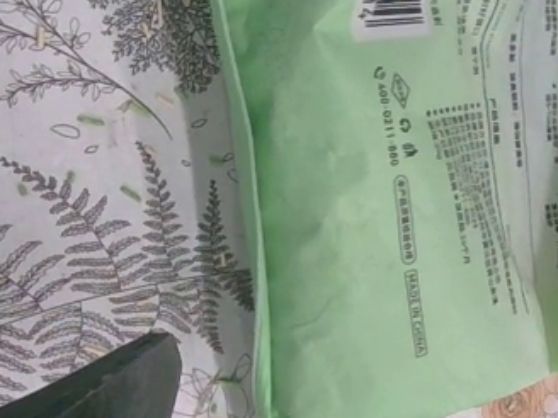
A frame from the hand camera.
<question>How far back from the lens is the bag seen at x=436, y=97, in centimetres? Tell me briefly.</question>
<answer>I'd say 25.2 cm.</answer>
<question>Give the 3D distance separating point x=125, y=335 and the bag seen at x=436, y=97. Answer in centimetres. Tell me briefly.</question>
<answer>It comes to 13.3 cm.</answer>
<question>Estimate the camera's range to point x=7, y=264. Answer in centimetres. Tell me briefly.</question>
<answer>Around 23.7 cm.</answer>
<question>What's the straight distance from point x=153, y=277 over to point x=400, y=417, in centimetres? Tell me briefly.</question>
<answer>roughly 9.6 cm</answer>
<question>What's the distance to point x=400, y=417 from the camera position, in centimetres? Tell me briefly.</question>
<answer>Estimated at 24.3 cm.</answer>
<question>60 cm: is point x=239, y=298 farther than that from the camera? Write 1 for yes and 0 for no.</question>
<answer>0</answer>
